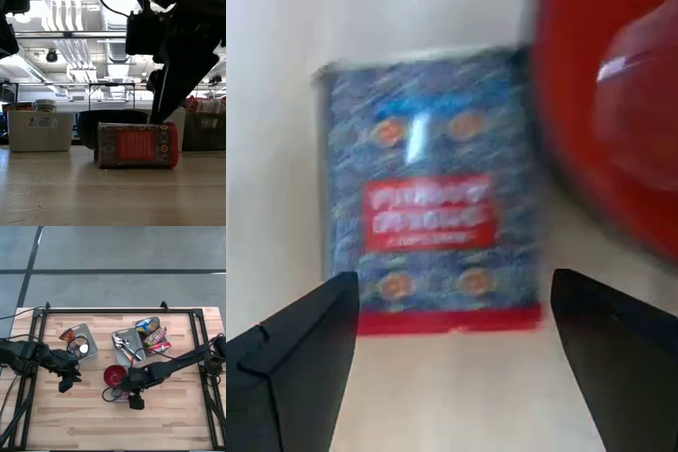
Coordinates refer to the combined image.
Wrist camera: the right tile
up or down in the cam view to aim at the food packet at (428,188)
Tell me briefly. Should be up.
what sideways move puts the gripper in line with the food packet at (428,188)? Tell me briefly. 1.0 centimetres to the left.
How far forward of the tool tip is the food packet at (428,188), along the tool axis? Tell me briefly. Estimated 1.9 centimetres.
